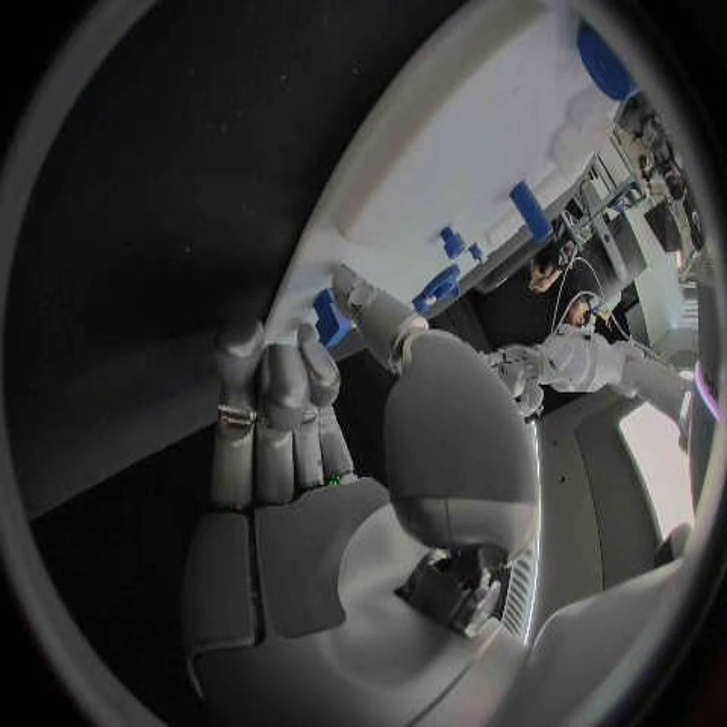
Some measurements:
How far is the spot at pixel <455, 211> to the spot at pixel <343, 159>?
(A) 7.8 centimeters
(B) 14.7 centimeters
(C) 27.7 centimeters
(A)
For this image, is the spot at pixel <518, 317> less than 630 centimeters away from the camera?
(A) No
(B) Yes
(B)
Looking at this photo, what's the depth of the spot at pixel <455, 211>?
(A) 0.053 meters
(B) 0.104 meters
(B)
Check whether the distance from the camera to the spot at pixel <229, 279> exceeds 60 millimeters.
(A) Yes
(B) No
(A)
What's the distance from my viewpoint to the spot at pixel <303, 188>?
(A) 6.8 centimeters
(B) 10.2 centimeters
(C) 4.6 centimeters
(A)
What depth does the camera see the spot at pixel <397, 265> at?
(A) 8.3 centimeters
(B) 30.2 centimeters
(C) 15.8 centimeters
(C)
